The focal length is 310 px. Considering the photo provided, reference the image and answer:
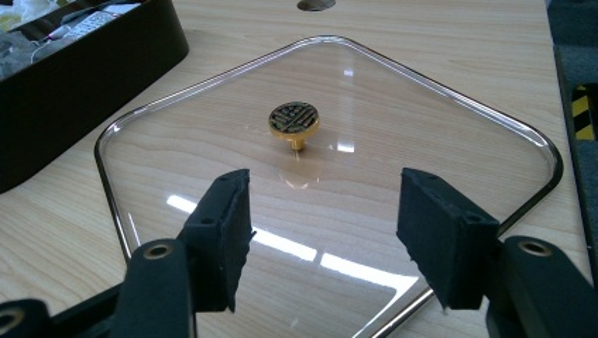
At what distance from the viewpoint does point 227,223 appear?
7.4cm

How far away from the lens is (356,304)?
146 mm

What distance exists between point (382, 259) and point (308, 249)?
4.0 centimetres

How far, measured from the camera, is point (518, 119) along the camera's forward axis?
0.217m

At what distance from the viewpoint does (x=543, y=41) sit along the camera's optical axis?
0.280 m

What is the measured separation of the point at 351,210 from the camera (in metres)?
0.182

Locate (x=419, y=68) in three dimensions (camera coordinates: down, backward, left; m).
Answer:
(-0.090, -0.272, -0.108)

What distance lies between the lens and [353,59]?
0.292 m

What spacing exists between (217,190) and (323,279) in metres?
0.092

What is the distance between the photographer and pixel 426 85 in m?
0.255

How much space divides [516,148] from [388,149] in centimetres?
8.2

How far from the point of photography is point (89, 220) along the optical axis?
19.7 cm

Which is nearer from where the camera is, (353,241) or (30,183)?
(353,241)

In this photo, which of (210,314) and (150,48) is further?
(150,48)

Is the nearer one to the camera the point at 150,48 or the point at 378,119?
the point at 378,119

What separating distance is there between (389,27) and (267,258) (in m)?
0.283

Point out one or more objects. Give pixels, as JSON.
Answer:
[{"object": "glass lid", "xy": [210, 141]}]

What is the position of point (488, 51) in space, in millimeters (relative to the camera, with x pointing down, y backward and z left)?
(-108, -279, -174)
